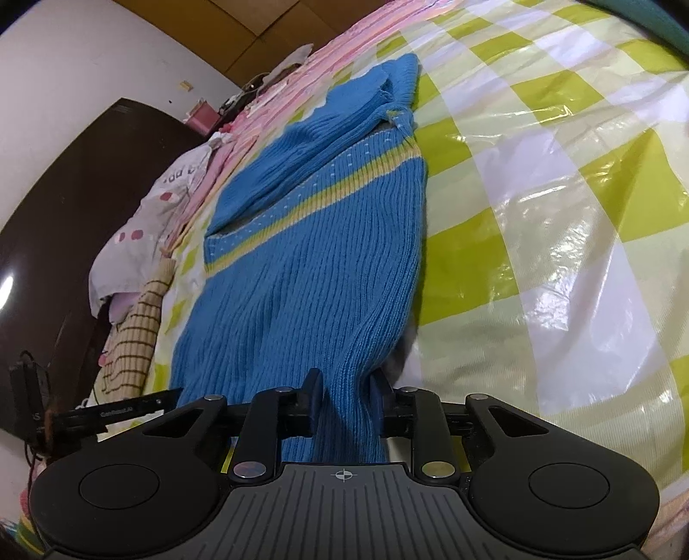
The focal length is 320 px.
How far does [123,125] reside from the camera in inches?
42.95

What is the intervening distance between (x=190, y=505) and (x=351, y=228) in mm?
203

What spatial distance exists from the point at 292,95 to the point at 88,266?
863 mm

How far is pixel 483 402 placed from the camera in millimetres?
82

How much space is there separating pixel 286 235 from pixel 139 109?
1598 millimetres

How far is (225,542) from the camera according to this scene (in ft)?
0.121

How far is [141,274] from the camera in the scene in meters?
0.650

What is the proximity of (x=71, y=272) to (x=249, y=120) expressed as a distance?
835mm

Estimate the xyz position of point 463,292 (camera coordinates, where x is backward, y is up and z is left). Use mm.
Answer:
(-150, 3, -57)

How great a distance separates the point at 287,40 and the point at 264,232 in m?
2.247

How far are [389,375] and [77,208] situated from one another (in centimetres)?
128.5

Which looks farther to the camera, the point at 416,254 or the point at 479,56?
the point at 479,56

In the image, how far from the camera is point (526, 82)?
17.6 cm

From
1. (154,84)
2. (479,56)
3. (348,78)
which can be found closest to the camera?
(479,56)

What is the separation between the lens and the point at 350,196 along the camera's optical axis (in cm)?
25.1

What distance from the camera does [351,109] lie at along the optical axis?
0.286 metres

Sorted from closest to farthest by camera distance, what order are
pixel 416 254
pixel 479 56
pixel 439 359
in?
pixel 439 359, pixel 416 254, pixel 479 56

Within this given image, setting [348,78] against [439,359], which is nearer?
[439,359]

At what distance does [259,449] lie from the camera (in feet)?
0.205

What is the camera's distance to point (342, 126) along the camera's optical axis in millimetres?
282

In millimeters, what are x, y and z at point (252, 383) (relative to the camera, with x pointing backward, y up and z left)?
(-227, -64, 69)

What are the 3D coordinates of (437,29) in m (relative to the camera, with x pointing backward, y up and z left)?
(-0.322, 0.378, -0.130)

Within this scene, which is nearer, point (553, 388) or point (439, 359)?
point (553, 388)
